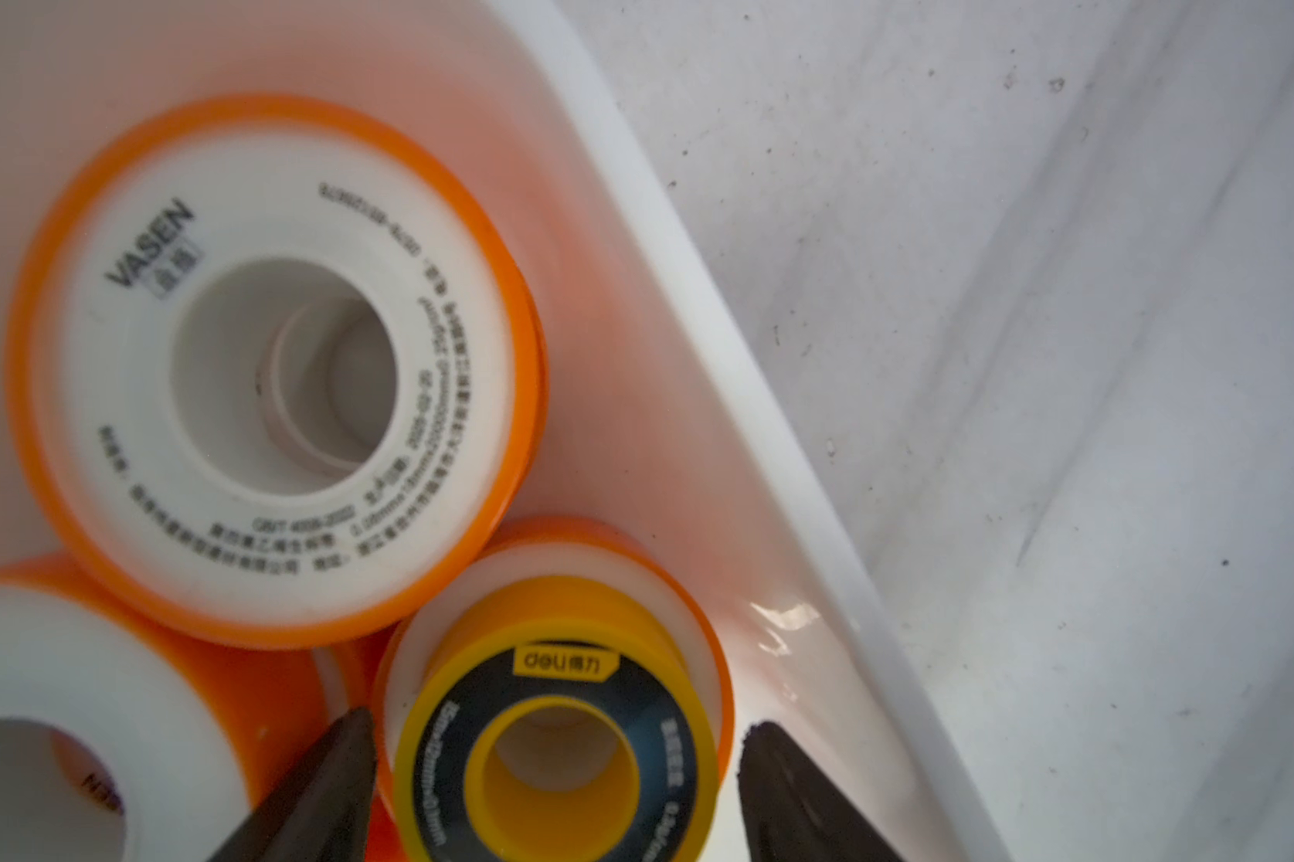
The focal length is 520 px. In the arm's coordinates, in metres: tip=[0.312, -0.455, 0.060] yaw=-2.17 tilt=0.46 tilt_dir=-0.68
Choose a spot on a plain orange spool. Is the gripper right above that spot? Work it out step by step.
Plain orange spool: pixel (6, 666)
Spot straight below the gripper: (576, 736)
Error right in the picture ≈ -0.080 m
Error up in the picture ≈ 0.024 m
Picture right, in the arm's axes = (cos(yaw), sin(yaw)) = (cos(-2.17), sin(-2.17)) = (-0.564, -0.826)
Picture up, in the arm's axes = (-sin(yaw), cos(yaw)) = (0.826, -0.564)
Move = error right × picture right + error up × picture up = -0.080 × (-0.564, -0.826) + 0.024 × (0.826, -0.564) = (0.065, 0.053) m
New position = tip + move = (0.312, -0.455) + (0.065, 0.053) = (0.377, -0.402) m
Distance to move = √(0.065² + 0.053²) = 0.084 m
Lined up (within 0.02 m)? 0.084 ≥ 0.02, so no
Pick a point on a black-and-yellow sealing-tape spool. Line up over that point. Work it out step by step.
Black-and-yellow sealing-tape spool: pixel (667, 789)
Spot straight below the gripper: (576, 736)
Error right in the picture ≈ 0.016 m
Error up in the picture ≈ -0.004 m
Picture right, in the arm's axes = (cos(yaw), sin(yaw)) = (cos(-2.17), sin(-2.17)) = (-0.564, -0.826)
Picture up, in the arm's axes = (-sin(yaw), cos(yaw)) = (0.826, -0.564)
Move = error right × picture right + error up × picture up = 0.016 × (-0.564, -0.826) + (-0.004) × (0.826, -0.564) = (-0.012, -0.011) m
New position = tip + move = (0.312, -0.455) + (-0.012, -0.011) = (0.300, -0.466) m
Distance to move = √((-0.012)² + (-0.011)²) = 0.016 m
Lined up already (within 0.02 m)? 0.016 < 0.02, so yes
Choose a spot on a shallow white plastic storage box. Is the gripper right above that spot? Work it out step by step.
Shallow white plastic storage box: pixel (736, 384)
Spot straight below the gripper: (576, 736)
Error right in the picture ≈ 0.019 m
Error up in the picture ≈ 0.059 m
Picture right, in the arm's axes = (cos(yaw), sin(yaw)) = (cos(-2.17), sin(-2.17)) = (-0.564, -0.826)
Picture up, in the arm's axes = (-sin(yaw), cos(yaw)) = (0.826, -0.564)
Move = error right × picture right + error up × picture up = 0.019 × (-0.564, -0.826) + 0.059 × (0.826, -0.564) = (0.038, -0.049) m
New position = tip + move = (0.312, -0.455) + (0.038, -0.049) = (0.350, -0.504) m
Distance to move = √(0.038² + (-0.049)²) = 0.062 m
Lined up (within 0.02 m)? 0.062 ≥ 0.02, so no
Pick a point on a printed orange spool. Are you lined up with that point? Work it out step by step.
Printed orange spool: pixel (296, 218)
Spot straight below the gripper: (576, 736)
Error right in the picture ≈ -0.038 m
Error up in the picture ≈ 0.082 m
Picture right, in the arm's axes = (cos(yaw), sin(yaw)) = (cos(-2.17), sin(-2.17)) = (-0.564, -0.826)
Picture up, in the arm's axes = (-sin(yaw), cos(yaw)) = (0.826, -0.564)
Move = error right × picture right + error up × picture up = -0.038 × (-0.564, -0.826) + 0.082 × (0.826, -0.564) = (0.089, -0.015) m
New position = tip + move = (0.312, -0.455) + (0.089, -0.015) = (0.401, -0.470) m
Distance to move = √(0.089² + (-0.015)²) = 0.090 m
Lined up (within 0.02 m)? 0.090 ≥ 0.02, so no
